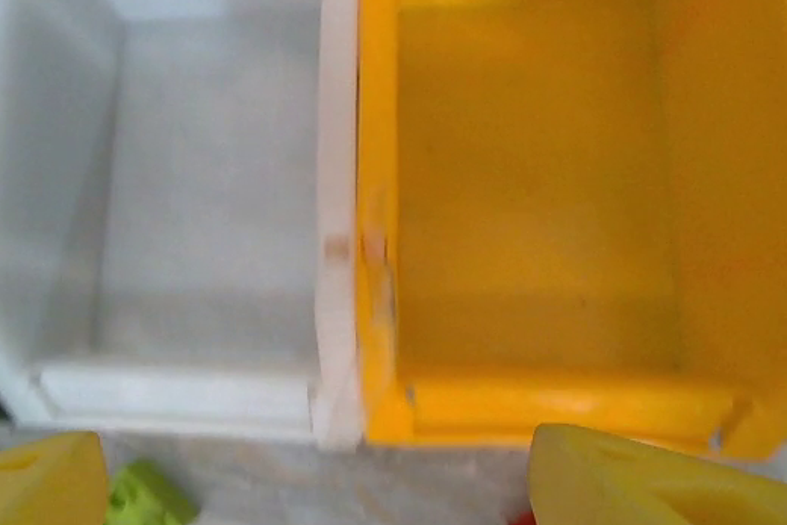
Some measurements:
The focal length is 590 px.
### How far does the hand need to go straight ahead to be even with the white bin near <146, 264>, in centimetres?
14.4 centimetres or so.

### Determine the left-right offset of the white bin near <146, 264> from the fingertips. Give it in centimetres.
It's 6.8 centimetres left.

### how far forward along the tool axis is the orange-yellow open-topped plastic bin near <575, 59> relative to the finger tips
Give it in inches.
The orange-yellow open-topped plastic bin near <575, 59> is 6.6 inches ahead.

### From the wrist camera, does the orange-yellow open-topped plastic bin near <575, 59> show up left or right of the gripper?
Right!

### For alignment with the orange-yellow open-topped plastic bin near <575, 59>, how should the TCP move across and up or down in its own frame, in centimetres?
The sideways and vertical offset from the gripper's axis to the orange-yellow open-topped plastic bin near <575, 59> is 10.3 centimetres right and 3.5 centimetres up.

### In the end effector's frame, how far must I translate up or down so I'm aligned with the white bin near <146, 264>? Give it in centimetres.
The up/down offset of the white bin near <146, 264> from the tool axis, in gripper coordinates, is 4.3 centimetres down.

